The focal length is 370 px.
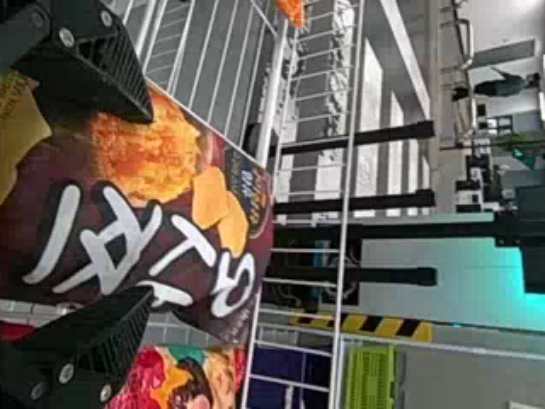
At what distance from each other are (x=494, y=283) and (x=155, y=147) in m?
1.92

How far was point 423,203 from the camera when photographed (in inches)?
57.89

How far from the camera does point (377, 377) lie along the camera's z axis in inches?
59.00

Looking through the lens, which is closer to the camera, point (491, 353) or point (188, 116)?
point (188, 116)

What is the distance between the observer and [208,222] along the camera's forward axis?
8.70 inches

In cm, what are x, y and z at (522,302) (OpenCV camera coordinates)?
(113.3, 44.6, 160.7)

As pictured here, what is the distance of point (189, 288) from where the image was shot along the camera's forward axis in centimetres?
22.5

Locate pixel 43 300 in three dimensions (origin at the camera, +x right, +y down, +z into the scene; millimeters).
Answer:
(-104, 44, 173)

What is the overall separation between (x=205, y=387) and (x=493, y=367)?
1.78 meters

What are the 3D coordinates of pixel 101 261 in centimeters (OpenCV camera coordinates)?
(-7.8, 2.6, 17.3)

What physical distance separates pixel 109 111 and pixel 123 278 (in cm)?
8.1

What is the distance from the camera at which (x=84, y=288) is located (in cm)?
17.5

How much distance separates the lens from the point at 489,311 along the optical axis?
5.454 feet

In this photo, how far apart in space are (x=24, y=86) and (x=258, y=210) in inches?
6.20

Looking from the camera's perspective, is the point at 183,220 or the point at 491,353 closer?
the point at 183,220

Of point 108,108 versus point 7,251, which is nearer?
point 7,251

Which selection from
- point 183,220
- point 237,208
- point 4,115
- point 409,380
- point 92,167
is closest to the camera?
point 4,115

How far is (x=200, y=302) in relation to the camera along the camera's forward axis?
0.24 metres

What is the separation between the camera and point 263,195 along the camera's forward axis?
281 mm

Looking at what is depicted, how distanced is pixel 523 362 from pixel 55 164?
6.302ft

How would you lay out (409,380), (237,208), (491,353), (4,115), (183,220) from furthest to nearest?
(409,380) > (491,353) > (237,208) > (183,220) > (4,115)

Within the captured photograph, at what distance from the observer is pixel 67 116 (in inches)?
6.16

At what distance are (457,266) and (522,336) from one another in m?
0.40
